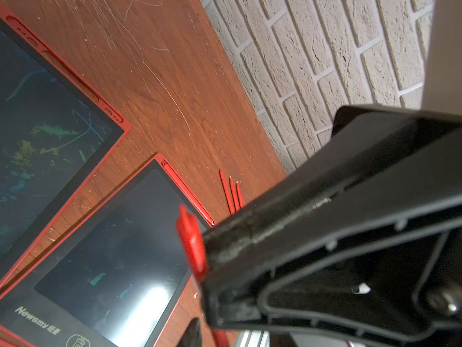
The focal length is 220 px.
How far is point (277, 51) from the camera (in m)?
0.490
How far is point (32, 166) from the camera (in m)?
0.197
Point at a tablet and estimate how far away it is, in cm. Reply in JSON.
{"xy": [88, 308], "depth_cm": 20.6}
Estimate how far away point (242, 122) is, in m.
0.496
